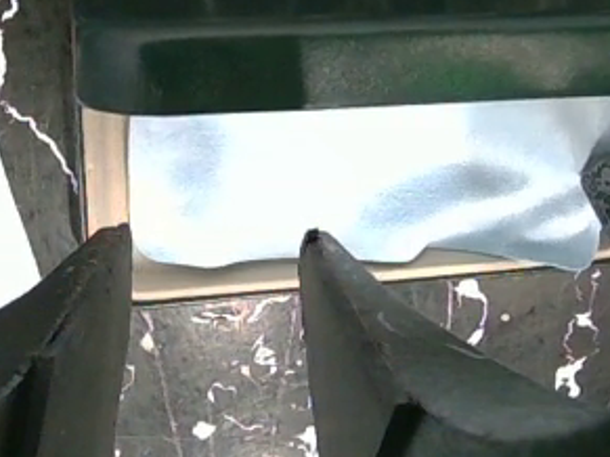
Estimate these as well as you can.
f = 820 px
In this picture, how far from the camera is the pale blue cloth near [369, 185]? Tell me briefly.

About 8.8 inches.

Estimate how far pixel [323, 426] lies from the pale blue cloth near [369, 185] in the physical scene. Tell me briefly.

About 4.4 inches.

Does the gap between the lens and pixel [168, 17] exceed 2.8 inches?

Yes.

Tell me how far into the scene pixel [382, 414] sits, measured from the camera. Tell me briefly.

Estimated at 3.1 inches.

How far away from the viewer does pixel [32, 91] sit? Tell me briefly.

Roughly 7.7 inches from the viewpoint.

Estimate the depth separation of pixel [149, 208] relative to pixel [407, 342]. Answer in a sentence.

I'd say 4.6 inches.

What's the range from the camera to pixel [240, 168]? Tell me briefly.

8.3 inches.

